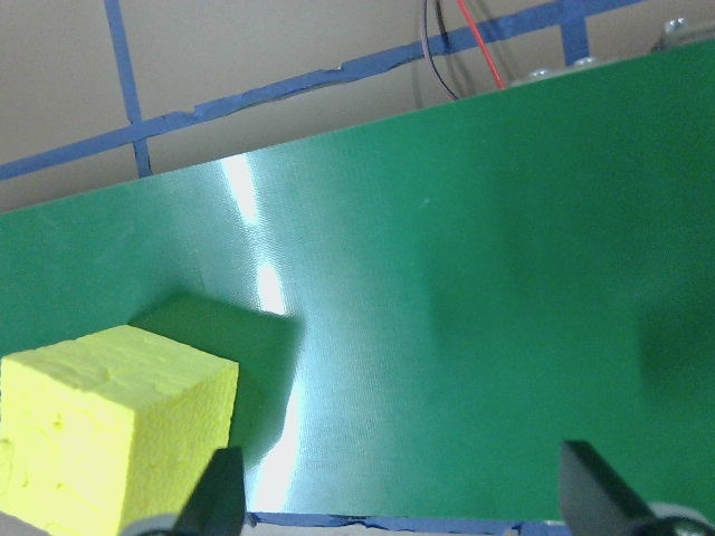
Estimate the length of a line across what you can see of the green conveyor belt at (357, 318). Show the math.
Physical size ≈ 14.9 cm
Edge pixels: (357, 127), (357, 514)
Apparent size = 514 − 127 = 387 px
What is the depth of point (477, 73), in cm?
23.5
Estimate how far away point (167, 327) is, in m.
0.227
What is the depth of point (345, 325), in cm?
19.8
